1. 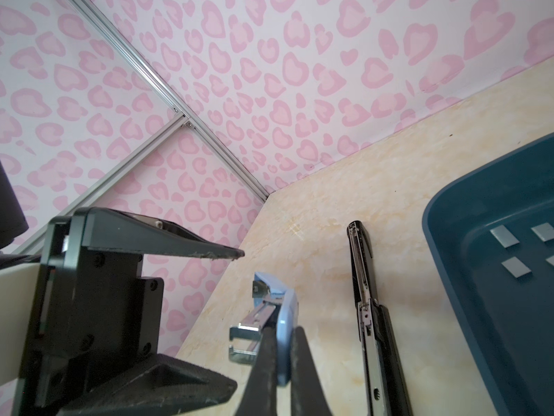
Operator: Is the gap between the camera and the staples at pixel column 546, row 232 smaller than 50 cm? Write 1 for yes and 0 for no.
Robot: 1
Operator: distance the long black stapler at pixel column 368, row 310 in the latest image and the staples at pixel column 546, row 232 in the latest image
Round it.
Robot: Straight line: 18 cm.
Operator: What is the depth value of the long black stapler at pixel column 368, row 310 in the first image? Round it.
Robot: The depth is 27 cm.
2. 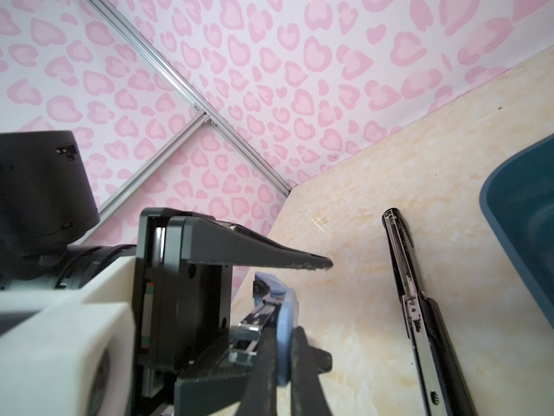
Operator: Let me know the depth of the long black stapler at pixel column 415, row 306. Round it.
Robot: It's about 23 cm away.
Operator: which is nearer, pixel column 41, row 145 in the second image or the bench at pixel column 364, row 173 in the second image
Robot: Pixel column 41, row 145 in the second image is the nearer one.
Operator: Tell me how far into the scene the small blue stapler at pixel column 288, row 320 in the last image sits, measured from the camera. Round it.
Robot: Roughly 9 cm.
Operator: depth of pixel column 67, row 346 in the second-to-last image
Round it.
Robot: 12 cm, roughly.
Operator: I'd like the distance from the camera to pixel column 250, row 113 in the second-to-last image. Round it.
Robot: Roughly 72 cm from the viewpoint.
